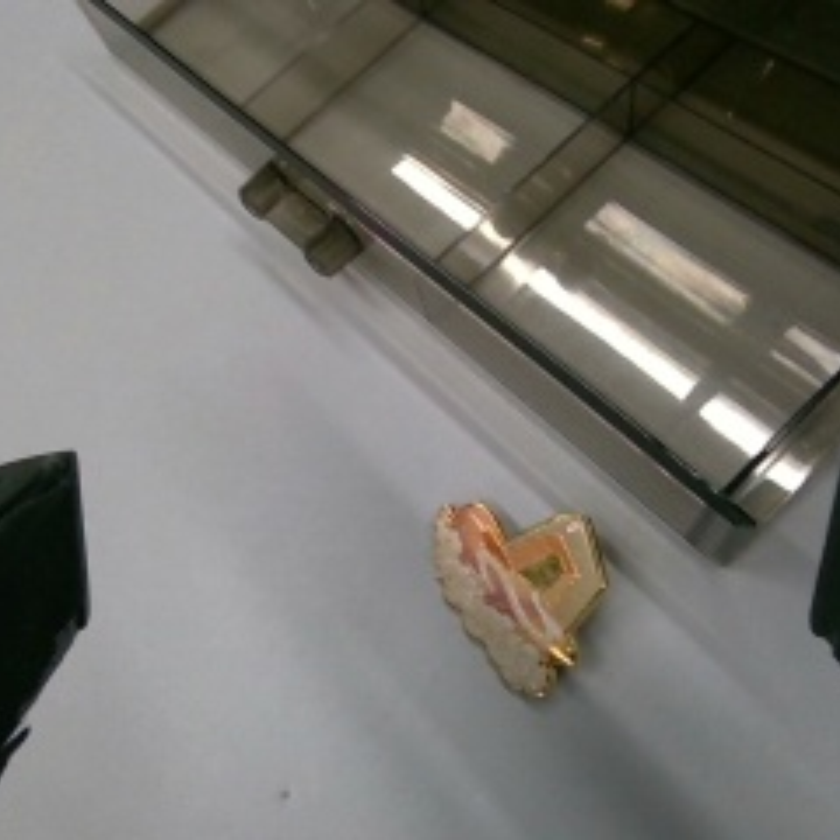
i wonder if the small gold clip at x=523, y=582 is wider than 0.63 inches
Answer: yes
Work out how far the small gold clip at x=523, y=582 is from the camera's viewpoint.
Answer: The small gold clip at x=523, y=582 sits about 5.5 inches away.
